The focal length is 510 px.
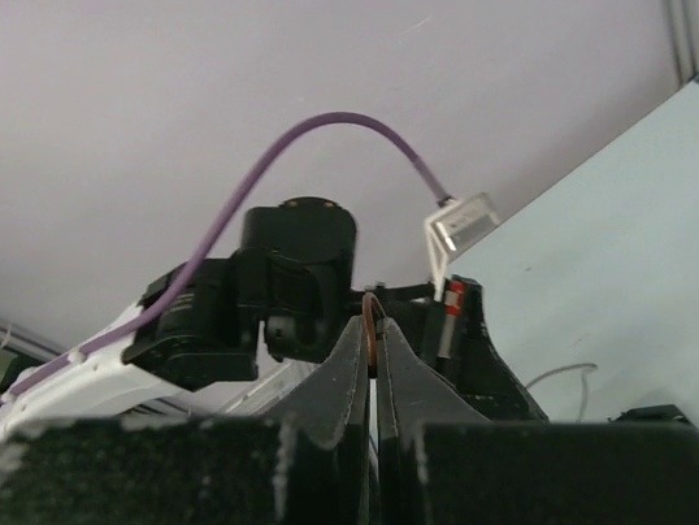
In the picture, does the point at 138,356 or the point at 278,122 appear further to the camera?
the point at 278,122

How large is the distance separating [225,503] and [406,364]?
7.6 centimetres

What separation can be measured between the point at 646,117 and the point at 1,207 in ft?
3.003

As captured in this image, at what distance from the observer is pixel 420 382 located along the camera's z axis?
9.4 cm

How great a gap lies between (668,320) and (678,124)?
32.7cm

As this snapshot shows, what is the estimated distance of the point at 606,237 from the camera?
2.264 feet

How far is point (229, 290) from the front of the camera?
0.341 m

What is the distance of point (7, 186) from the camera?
2.090 feet

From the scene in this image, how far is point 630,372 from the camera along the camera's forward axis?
1.878 ft

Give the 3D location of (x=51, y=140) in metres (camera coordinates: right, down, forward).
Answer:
(-0.352, -0.143, 0.617)

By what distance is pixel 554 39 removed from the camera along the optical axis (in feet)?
2.290

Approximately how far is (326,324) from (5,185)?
0.525 metres

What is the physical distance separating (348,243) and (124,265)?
0.542 meters

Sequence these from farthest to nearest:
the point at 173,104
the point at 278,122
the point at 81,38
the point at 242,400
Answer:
the point at 242,400 → the point at 278,122 → the point at 173,104 → the point at 81,38

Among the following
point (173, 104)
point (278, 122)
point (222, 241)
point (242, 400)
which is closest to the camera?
point (173, 104)

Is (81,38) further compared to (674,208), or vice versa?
(674,208)

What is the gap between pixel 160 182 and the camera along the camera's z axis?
0.679m

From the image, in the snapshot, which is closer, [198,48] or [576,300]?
[198,48]

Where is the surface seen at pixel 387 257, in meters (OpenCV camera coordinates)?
(0.065, -0.007, 0.853)

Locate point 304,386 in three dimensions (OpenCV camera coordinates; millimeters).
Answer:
(-8, 23, 94)

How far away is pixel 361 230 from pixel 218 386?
0.388 m

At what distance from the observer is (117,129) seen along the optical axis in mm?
628

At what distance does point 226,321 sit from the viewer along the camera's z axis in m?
0.332
